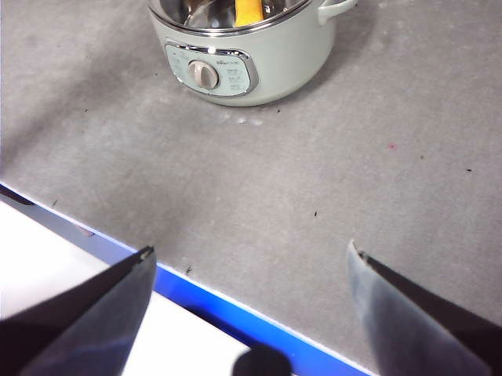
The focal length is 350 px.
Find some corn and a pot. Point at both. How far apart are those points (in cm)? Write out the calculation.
Corn: pixel (248, 12), depth ≈ 49.4 cm
Pot: pixel (274, 70), depth ≈ 42.7 cm
Offset in the image plane ≈ 10.8 cm
Depth offset = 49.4 - 42.7 = 6.7 cm
Distance = √(offset in the image plane² + depth offset²) = √(10.8² + 6.7²) = 12.7 cm
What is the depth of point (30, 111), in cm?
56.5
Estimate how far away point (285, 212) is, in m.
0.42
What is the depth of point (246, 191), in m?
0.44
